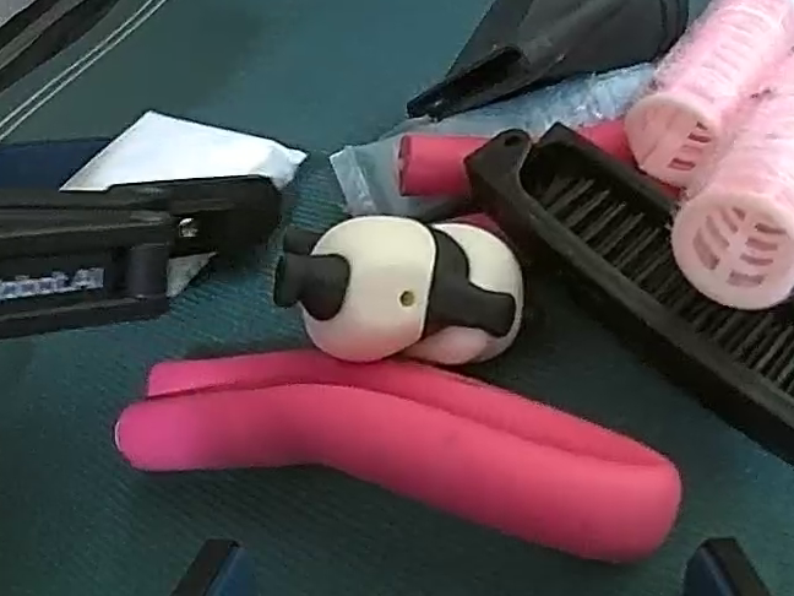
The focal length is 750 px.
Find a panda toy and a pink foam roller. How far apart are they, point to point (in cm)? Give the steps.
Panda toy: pixel (376, 286), depth: about 13.1 cm
Pink foam roller: pixel (493, 458), depth: about 12.1 cm
Difference across the image: about 3.5 cm
Depth difference = 13.1 - 12.1 = 1.0 cm
Total distance = sqrt(difference across the image^2 + depth difference^2) = sqrt(3.5^2 + 1.0^2) = 3.6 cm
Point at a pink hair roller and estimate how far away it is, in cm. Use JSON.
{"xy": [759, 220], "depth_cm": 11.4}
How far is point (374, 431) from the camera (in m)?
0.13
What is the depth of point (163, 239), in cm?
12.8
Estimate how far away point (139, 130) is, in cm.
20.4
